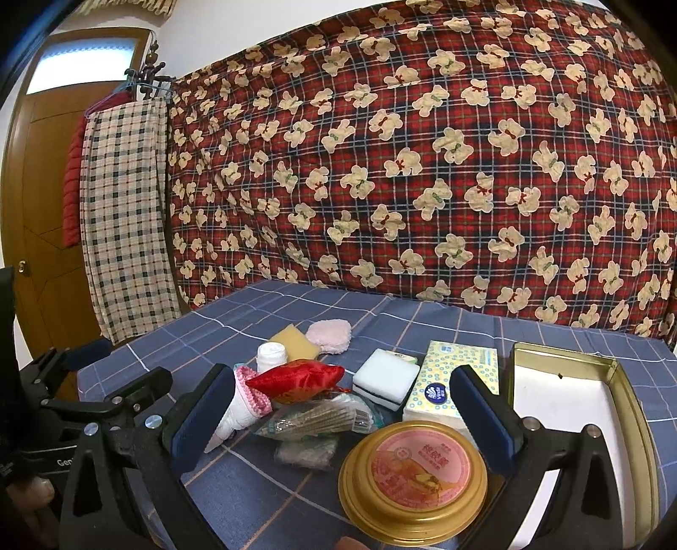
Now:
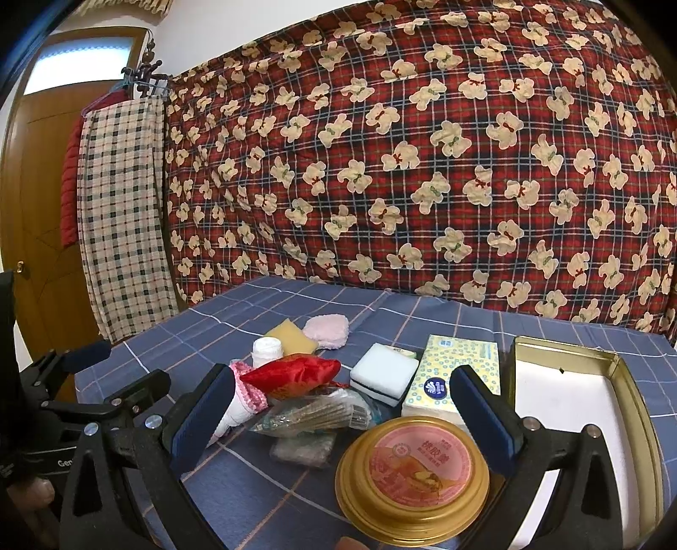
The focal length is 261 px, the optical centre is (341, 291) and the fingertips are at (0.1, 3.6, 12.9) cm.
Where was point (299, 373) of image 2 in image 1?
[304, 379]
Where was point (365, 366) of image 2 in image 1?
[368, 371]
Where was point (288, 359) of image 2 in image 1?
[293, 365]
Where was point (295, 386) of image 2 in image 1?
[300, 391]
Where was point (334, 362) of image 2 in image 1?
[337, 368]
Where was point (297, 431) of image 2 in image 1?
[301, 435]
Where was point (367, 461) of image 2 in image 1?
[369, 464]
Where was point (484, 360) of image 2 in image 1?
[483, 366]
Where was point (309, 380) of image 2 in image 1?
[314, 385]
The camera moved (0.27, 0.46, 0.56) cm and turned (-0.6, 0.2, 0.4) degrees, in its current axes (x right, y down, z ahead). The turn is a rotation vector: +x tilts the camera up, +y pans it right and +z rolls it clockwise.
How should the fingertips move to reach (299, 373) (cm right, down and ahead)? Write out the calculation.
Same point in image 1: (304, 379)
Lens distortion: small
With the camera's turn undone = (304, 379) rotated by (0.6, -0.2, -0.4) degrees = (304, 376)
Shift in x = 304 − 299 = 5 px, too small to triangulate
Estimated depth ≈ 19.7 cm
Right of the camera ≈ -3.3 cm
Down from the camera ≈ 6.5 cm
From the fingertips = (right, down, depth) − fingertips = (-3.3, 6.5, 19.7) − (0.1, 3.6, 12.9) = (-3.4, 2.9, 6.8) cm
Between the fingers? no
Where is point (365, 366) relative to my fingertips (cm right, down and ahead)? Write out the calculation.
Same point in image 1: (368, 371)
Lens distortion: small
With the camera's turn undone = (368, 371) rotated by (0.6, -0.2, -0.4) degrees = (368, 368)
Shift in x = 368 − 365 = 3 px, too small to triangulate
Estimated depth ≈ 26.6 cm
Right of the camera ≈ 2.5 cm
Down from the camera ≈ 7.9 cm
From the fingertips = (right, down, depth) − fingertips = (2.5, 7.9, 26.6) − (0.1, 3.6, 12.9) = (2.4, 4.3, 13.7) cm
Between the fingers? no
